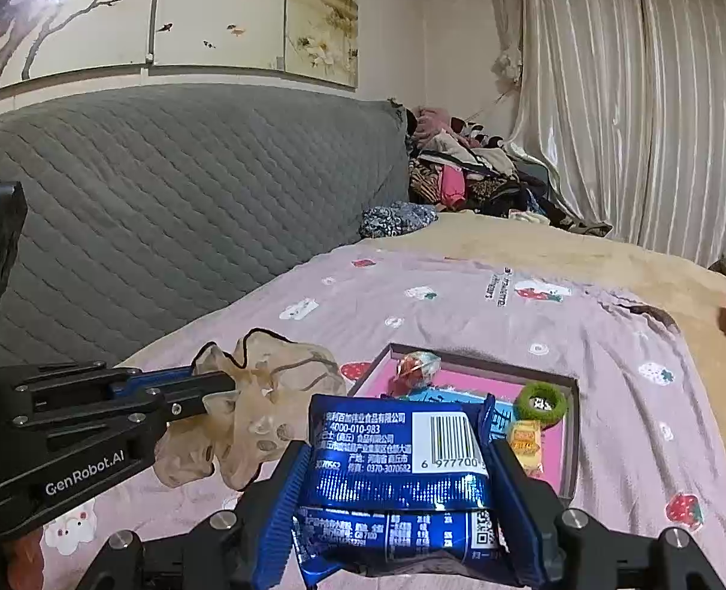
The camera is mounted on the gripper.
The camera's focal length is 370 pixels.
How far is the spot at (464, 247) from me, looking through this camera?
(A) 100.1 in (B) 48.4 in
(B)
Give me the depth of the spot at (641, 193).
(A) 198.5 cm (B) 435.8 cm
(A)
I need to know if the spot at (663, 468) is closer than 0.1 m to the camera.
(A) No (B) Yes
(A)
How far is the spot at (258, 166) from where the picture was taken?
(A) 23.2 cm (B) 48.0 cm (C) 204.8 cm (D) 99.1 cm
(D)
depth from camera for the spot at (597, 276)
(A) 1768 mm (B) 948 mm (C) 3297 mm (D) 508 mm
(B)
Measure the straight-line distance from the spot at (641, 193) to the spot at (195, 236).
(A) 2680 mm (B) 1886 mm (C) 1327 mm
(A)
